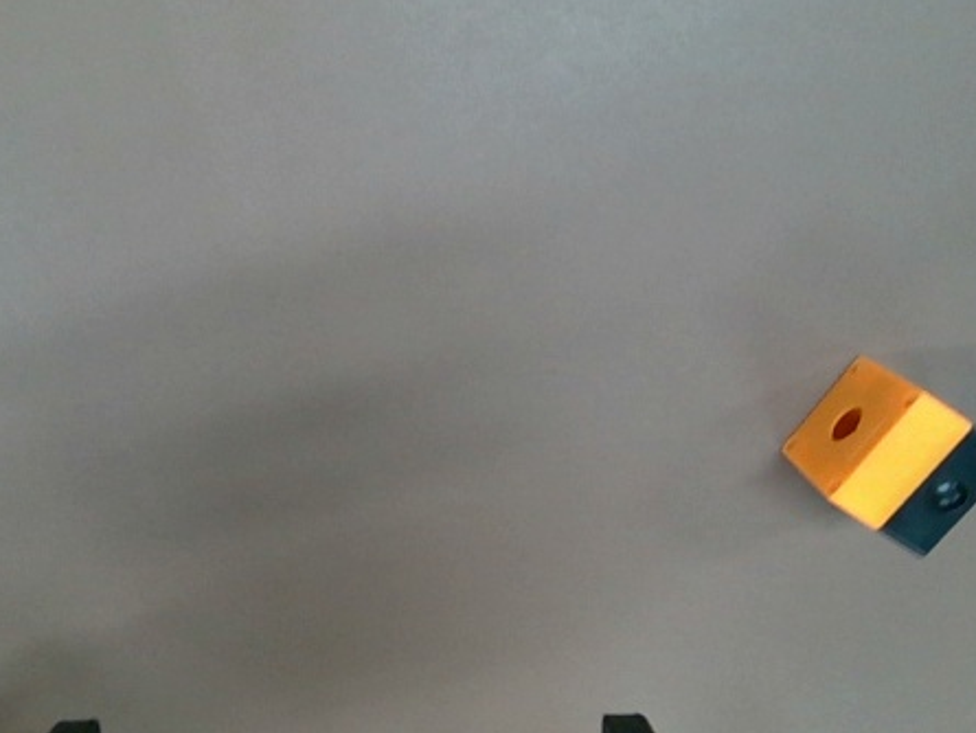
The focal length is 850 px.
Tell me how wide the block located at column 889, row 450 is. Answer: In reality, the block located at column 889, row 450 is 95 millimeters wide.
